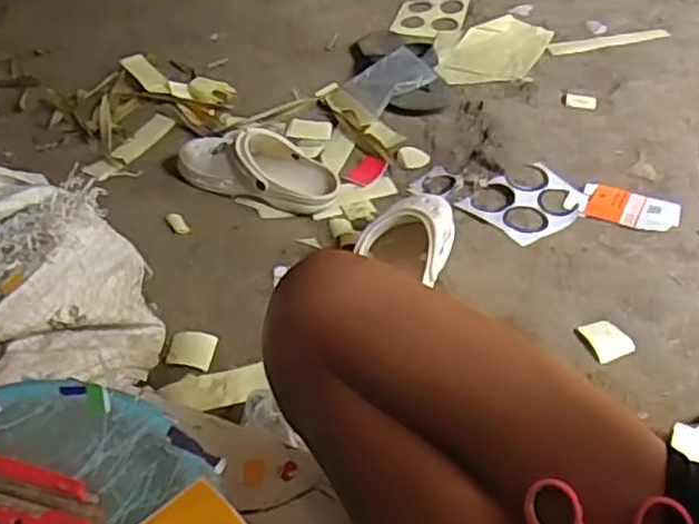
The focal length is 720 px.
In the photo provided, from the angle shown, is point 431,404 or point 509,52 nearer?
point 431,404

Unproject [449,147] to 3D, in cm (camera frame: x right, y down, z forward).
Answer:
(14.8, -17.1, 107.9)

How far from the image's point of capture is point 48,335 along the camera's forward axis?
609 millimetres

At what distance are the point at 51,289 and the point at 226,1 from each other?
976mm

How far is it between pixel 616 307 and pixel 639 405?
0.127m

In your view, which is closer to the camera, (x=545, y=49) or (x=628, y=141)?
(x=628, y=141)

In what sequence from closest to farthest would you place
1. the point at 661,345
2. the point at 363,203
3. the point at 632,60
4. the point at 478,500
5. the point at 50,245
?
the point at 478,500, the point at 50,245, the point at 661,345, the point at 363,203, the point at 632,60

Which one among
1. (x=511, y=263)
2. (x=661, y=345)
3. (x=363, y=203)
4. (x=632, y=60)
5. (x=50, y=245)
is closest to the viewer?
(x=50, y=245)

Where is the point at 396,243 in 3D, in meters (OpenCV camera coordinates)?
(0.056, -0.023, 0.866)

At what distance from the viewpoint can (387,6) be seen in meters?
1.457

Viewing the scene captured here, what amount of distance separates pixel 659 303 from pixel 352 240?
1.236 ft

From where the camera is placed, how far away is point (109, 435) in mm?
389

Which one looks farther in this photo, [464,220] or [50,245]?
[464,220]

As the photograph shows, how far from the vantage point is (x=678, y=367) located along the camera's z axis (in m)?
0.755

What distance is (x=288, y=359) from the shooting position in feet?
1.601

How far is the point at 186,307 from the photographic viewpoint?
2.689ft

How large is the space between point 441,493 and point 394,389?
66 millimetres

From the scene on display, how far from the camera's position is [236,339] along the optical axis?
79.1cm

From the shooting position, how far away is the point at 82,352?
1.976ft

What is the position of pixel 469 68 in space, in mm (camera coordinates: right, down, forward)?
(205, -333, 1243)

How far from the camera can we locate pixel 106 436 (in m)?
0.389

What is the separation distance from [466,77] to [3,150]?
2.476 feet

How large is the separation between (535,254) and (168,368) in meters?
0.447
